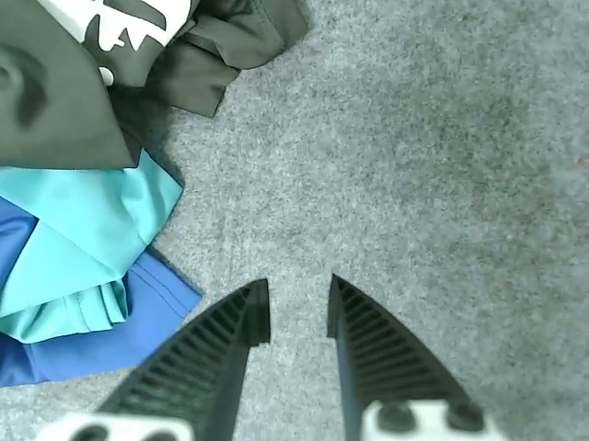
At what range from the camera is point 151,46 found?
0.621 feet

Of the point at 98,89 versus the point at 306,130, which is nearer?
the point at 98,89

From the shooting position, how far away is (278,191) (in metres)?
0.235

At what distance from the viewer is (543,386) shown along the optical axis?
9.63 inches

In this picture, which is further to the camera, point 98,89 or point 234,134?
point 234,134

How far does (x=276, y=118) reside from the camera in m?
0.229

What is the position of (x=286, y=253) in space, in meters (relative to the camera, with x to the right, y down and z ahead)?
(-0.004, 0.018, 0.239)

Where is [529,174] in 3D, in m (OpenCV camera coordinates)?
(0.129, -0.026, 0.228)

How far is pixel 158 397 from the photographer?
0.083m

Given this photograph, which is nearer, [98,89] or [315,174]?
[98,89]

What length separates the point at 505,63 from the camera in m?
0.221

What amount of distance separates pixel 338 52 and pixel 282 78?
3.2 cm

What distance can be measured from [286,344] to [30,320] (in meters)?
0.140

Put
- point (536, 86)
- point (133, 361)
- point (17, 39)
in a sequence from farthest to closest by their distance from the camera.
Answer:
point (133, 361), point (536, 86), point (17, 39)

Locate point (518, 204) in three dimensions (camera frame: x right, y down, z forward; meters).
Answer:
(0.124, -0.010, 0.230)

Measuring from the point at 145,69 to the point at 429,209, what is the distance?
0.163 meters

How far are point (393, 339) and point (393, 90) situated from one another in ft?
0.530

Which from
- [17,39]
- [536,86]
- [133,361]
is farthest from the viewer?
[133,361]

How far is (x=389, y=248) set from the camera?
0.237m

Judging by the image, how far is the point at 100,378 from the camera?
256mm

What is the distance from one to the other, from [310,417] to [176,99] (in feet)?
0.651

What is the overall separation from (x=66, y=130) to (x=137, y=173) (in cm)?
4.2

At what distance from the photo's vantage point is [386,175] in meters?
0.231
